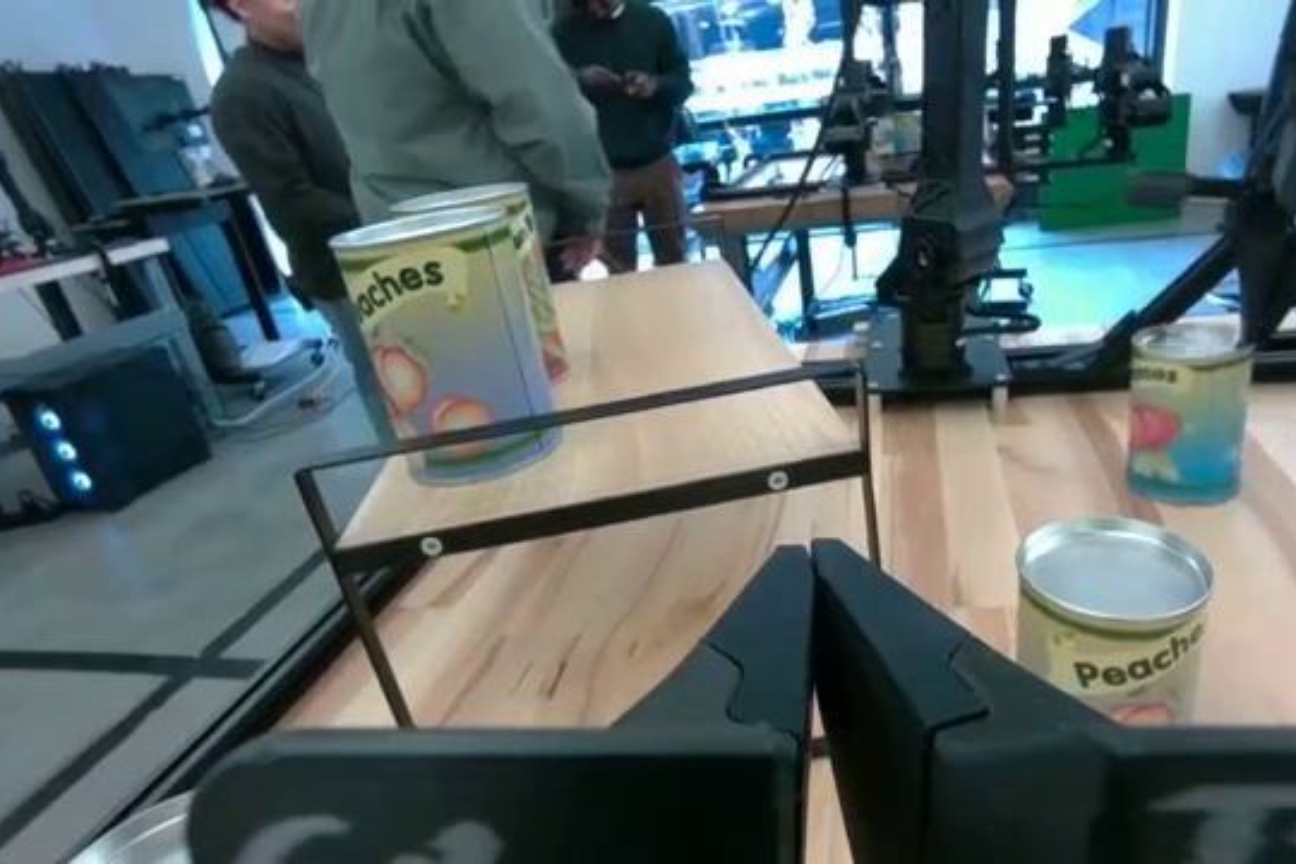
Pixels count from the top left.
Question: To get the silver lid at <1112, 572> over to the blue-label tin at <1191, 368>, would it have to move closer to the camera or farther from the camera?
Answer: Farther

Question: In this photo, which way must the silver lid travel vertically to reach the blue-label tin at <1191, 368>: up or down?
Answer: Up

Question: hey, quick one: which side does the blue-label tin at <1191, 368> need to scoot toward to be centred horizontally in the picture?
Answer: Left

